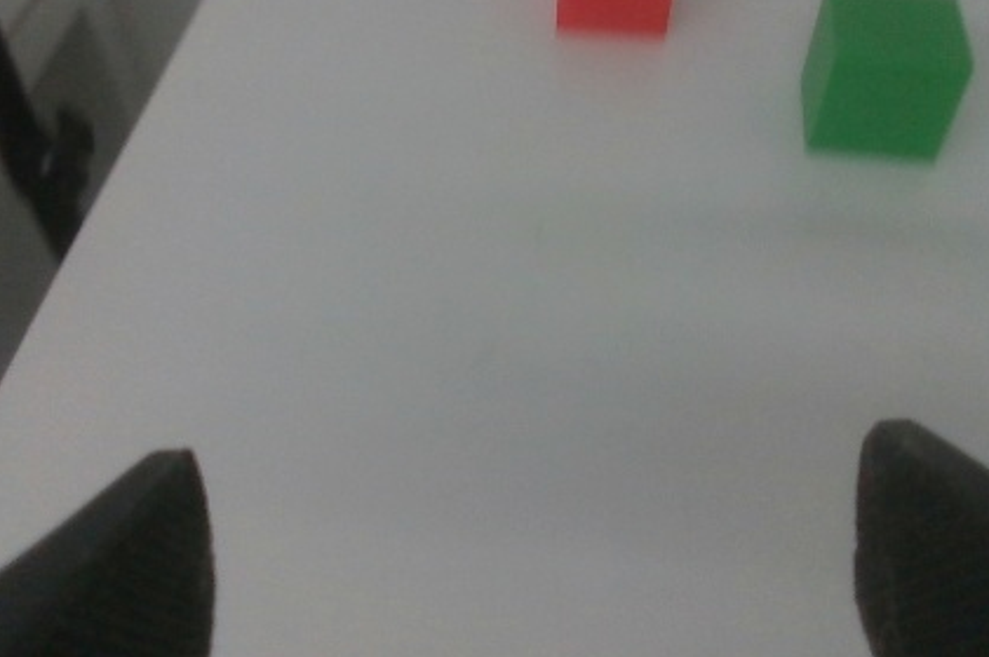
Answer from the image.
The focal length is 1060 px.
### Along the direction of approach, how far does the green cube at (889, 66) lie ahead of the tips?
11.3 in

### If the gripper were to line up with the green cube at (889, 66), would it shift left or right?
Right

